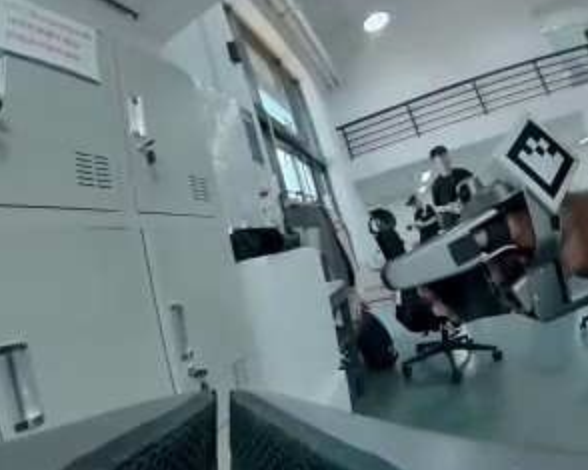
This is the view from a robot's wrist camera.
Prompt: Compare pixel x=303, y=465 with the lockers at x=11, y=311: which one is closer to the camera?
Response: Pixel x=303, y=465

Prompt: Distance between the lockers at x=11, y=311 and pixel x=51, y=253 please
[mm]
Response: ~101 millimeters

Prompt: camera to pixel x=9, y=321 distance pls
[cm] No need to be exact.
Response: ~25 centimeters

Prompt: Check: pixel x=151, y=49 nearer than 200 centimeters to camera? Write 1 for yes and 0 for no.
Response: 1

